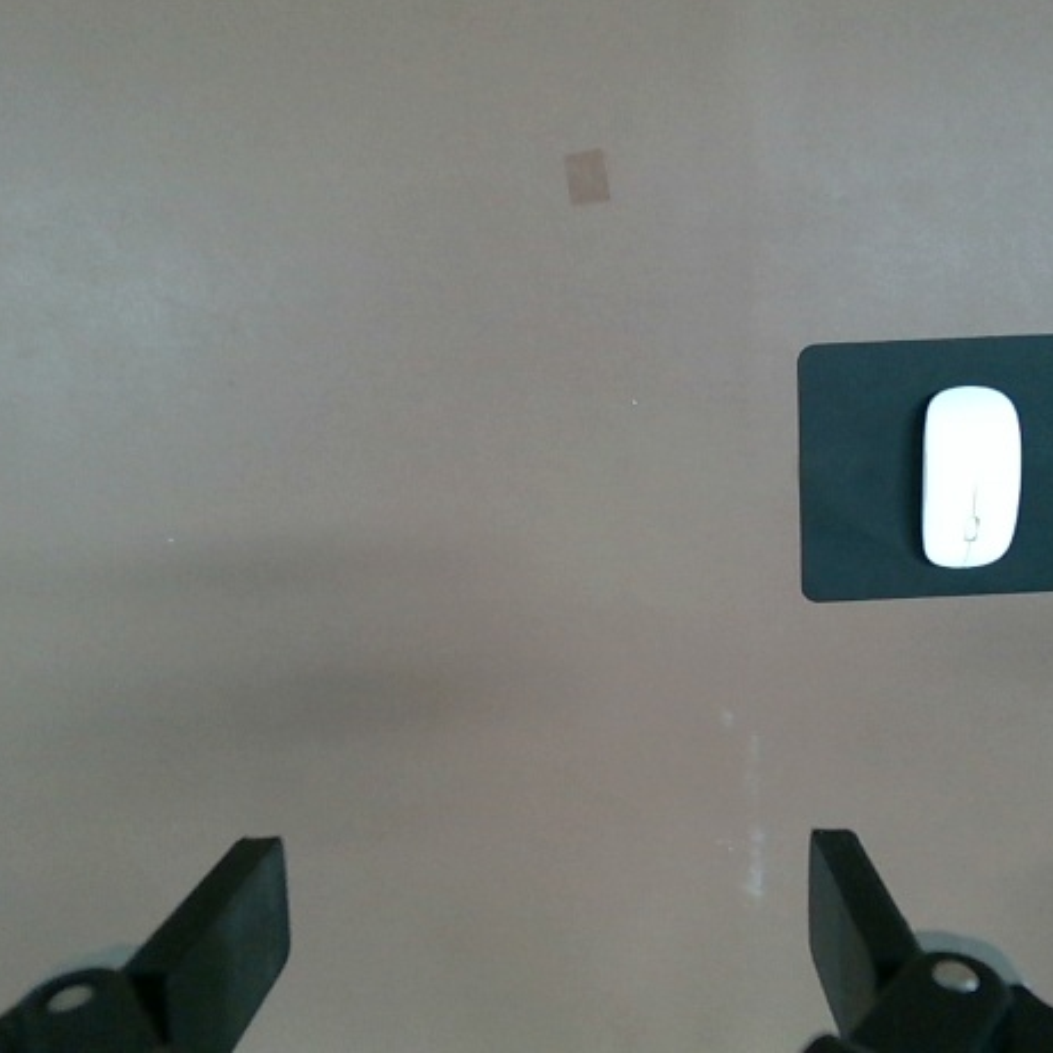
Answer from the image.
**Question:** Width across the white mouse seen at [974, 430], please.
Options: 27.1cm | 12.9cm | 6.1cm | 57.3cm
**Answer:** 6.1cm

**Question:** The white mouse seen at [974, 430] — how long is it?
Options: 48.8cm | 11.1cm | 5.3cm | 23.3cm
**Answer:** 11.1cm

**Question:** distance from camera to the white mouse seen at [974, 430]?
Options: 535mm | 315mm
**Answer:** 535mm

